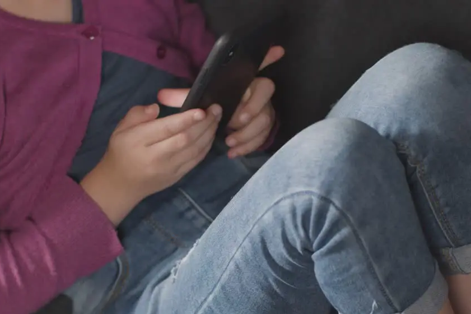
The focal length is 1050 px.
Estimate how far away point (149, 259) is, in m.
1.046
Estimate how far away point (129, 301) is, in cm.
103.7
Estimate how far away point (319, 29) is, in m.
1.131
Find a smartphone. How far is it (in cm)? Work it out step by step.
Location: (232, 69)
Edges: (204, 107), (275, 14)
Span in pixels = √((275 - 204)² + (107 - 14)²) = 117 px
True span ≈ 11.0 cm
Depth = focal length · true span / span in pixels = 1050 · 11.0 / 117 = 98.7 cm
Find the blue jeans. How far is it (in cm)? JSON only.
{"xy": [311, 238], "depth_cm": 84.3}
